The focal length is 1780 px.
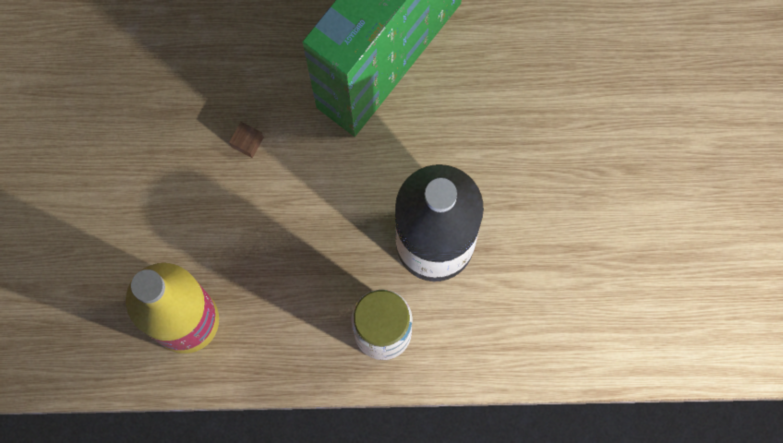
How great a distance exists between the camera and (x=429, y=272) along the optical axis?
1.92 m

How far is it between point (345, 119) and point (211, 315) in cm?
26.0

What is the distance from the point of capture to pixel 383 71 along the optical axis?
1.90 m

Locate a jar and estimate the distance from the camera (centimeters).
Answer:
[382,324], 183.5 centimeters

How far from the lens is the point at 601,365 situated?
197.5 centimetres

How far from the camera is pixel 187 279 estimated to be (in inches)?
70.62

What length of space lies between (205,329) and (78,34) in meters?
0.39

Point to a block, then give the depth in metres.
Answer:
(246, 139), 1.991 metres

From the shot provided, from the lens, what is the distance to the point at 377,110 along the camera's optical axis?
6.640ft

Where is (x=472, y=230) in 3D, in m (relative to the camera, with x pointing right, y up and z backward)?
(0.080, -0.009, -1.758)

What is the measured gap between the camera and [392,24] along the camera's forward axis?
1763mm

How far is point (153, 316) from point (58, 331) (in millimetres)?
264

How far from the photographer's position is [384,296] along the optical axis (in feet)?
6.03

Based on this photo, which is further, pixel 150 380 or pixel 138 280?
pixel 150 380

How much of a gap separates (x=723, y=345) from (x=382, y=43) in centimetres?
52.9

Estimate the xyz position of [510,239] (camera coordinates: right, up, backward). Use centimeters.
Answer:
(13.3, -2.0, -199.9)

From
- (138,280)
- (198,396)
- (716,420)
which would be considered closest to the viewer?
(138,280)

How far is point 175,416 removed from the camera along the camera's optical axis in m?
2.60

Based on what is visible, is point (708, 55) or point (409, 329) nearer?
point (409, 329)
